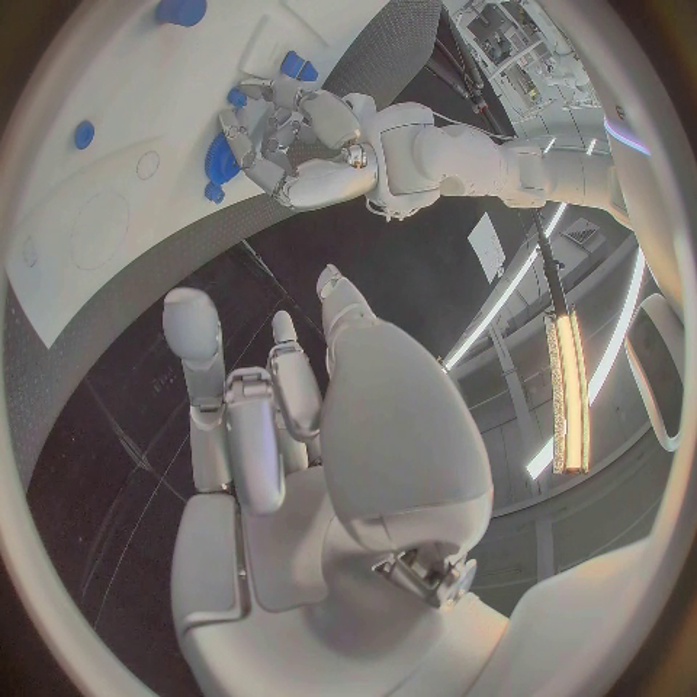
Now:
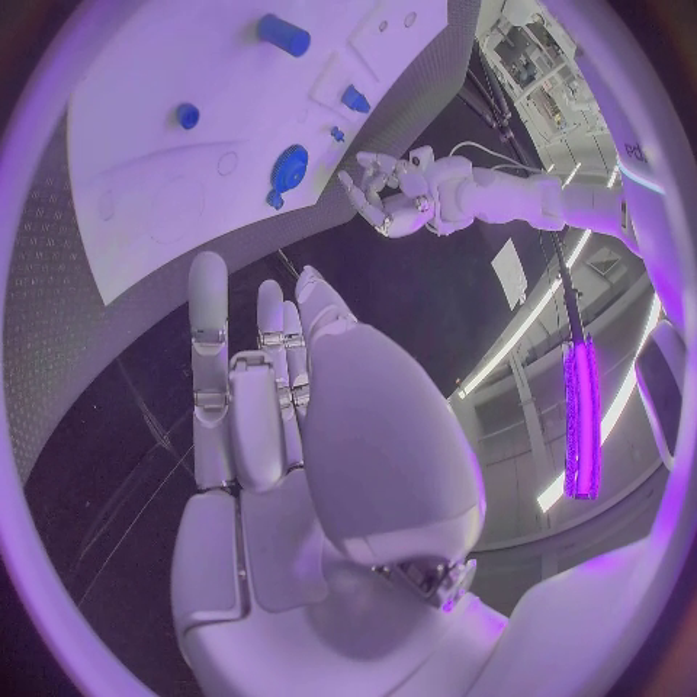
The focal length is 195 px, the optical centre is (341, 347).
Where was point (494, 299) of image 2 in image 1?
[472, 274]
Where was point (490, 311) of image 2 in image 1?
[468, 286]
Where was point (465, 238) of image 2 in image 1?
[439, 216]
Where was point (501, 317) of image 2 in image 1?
[480, 291]
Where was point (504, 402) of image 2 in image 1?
[487, 374]
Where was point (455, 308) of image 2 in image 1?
[431, 286]
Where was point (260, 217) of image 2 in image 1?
[201, 214]
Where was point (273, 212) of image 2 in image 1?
[215, 207]
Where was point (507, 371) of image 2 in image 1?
[488, 342]
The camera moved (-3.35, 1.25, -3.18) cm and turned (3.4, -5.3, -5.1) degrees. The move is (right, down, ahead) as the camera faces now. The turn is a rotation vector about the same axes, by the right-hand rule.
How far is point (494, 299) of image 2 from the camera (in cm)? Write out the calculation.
Match in image 1: (472, 274)
Lens distortion: too large to triangulate
Estimated depth ≈ 92.5 cm
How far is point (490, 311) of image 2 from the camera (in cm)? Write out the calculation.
Match in image 1: (468, 286)
Lens distortion: too large to triangulate
Estimated depth ≈ 94.6 cm
